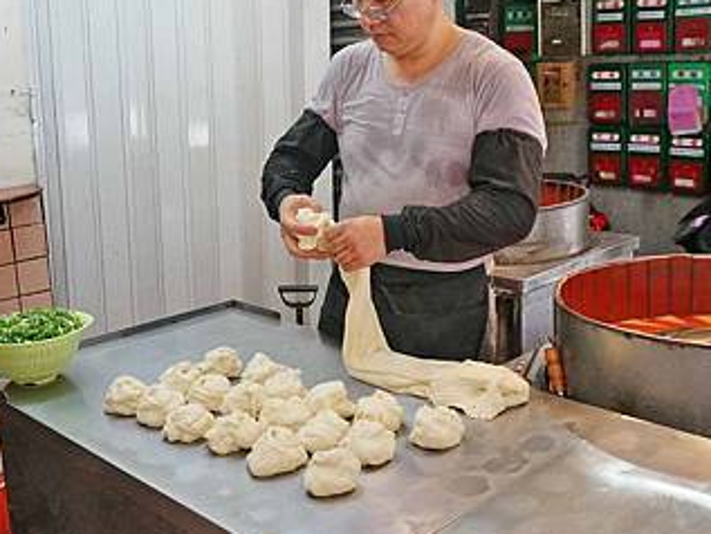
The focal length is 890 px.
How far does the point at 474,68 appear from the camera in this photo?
1897 millimetres

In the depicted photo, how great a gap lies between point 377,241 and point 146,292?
1912 millimetres

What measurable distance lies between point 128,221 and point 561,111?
2.40 meters

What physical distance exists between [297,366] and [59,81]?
1.81 m

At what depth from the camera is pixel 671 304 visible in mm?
1817

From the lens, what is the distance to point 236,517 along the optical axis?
1.17 meters

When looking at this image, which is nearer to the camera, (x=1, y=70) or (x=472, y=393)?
(x=472, y=393)

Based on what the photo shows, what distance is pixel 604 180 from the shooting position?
4535mm

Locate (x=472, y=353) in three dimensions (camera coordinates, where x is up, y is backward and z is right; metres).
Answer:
(-0.20, -2.11, 0.28)

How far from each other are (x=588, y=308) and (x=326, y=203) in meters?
2.11

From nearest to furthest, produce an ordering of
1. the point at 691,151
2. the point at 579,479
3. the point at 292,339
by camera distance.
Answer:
the point at 579,479, the point at 292,339, the point at 691,151

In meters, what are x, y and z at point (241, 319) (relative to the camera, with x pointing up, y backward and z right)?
(-0.12, -2.05, -0.26)

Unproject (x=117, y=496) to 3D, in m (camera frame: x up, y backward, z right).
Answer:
(-0.35, -1.38, -0.37)

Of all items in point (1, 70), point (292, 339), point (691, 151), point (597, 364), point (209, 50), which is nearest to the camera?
point (597, 364)

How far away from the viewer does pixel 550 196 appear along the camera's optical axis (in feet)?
12.2

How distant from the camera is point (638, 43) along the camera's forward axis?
13.8ft

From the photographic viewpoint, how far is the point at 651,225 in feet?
14.5

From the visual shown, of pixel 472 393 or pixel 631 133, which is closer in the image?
pixel 472 393

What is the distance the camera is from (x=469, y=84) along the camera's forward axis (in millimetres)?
1896

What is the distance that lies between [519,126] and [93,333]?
1980 millimetres

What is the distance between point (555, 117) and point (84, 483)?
371 centimetres

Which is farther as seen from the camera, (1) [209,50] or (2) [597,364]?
(1) [209,50]

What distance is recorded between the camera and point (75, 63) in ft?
10.1
